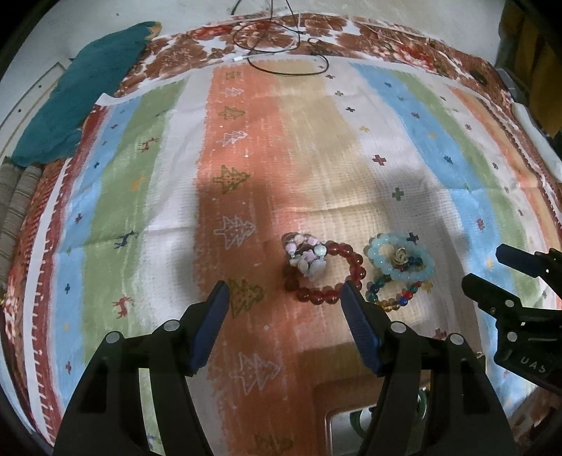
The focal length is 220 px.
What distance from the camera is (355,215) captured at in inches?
8.66

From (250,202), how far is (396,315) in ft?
0.621

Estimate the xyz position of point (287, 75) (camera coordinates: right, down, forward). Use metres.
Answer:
(0.005, -0.303, 0.340)

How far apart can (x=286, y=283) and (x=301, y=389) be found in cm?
9.8

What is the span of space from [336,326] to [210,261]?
13.1 cm

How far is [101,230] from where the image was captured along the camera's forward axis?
0.691 feet

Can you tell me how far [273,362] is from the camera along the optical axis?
15.6 cm

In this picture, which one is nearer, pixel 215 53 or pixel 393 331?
pixel 393 331

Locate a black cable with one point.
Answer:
(287, 74)

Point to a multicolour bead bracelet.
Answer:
(390, 302)

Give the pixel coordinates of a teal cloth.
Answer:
[77, 95]

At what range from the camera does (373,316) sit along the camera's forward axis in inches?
3.23

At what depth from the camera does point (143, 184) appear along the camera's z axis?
0.237 metres

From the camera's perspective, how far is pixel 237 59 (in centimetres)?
38.0

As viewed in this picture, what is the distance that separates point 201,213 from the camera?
217 mm

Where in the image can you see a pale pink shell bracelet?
(307, 256)

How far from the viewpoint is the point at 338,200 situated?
0.228 meters

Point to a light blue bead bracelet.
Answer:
(397,261)

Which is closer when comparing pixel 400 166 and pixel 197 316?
pixel 197 316

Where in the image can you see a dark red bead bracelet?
[348,272]

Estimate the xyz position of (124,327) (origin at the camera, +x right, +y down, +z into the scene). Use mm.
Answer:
(-168, 101, 164)

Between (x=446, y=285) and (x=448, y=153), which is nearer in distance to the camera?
(x=446, y=285)

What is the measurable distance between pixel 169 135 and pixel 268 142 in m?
0.160
